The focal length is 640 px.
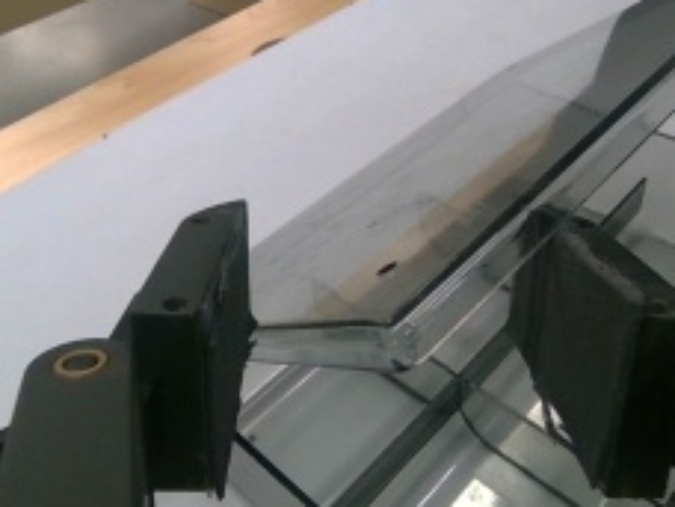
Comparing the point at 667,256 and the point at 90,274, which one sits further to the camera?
the point at 90,274

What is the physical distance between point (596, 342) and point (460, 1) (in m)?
0.399

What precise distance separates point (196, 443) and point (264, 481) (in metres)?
0.090

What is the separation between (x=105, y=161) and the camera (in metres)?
0.332

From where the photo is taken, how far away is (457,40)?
39.4 cm

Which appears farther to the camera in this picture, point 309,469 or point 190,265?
point 309,469

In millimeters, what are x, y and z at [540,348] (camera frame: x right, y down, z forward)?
(31, 14, 99)

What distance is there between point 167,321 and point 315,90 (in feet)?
1.011

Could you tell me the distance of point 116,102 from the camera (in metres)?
0.419

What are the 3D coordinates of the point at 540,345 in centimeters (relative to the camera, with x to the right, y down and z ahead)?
(3.1, 1.4, 9.9)

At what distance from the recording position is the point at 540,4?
16.46 inches

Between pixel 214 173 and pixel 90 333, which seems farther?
pixel 214 173

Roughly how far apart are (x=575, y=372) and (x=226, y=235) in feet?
0.176

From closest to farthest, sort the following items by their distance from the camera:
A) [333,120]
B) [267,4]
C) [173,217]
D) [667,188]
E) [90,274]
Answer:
[667,188]
[90,274]
[173,217]
[333,120]
[267,4]

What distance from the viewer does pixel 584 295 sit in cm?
8.4

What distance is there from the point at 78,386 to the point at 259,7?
1.602 ft

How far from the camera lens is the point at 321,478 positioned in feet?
0.644

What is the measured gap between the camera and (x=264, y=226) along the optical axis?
285mm

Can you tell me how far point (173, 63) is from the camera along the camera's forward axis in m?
0.453

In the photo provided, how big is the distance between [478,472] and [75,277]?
0.181 metres

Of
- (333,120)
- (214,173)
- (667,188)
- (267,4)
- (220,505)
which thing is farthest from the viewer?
(267,4)

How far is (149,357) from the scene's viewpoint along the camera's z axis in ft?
0.253

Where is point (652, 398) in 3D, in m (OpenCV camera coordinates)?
(0.036, 0.016, 0.074)
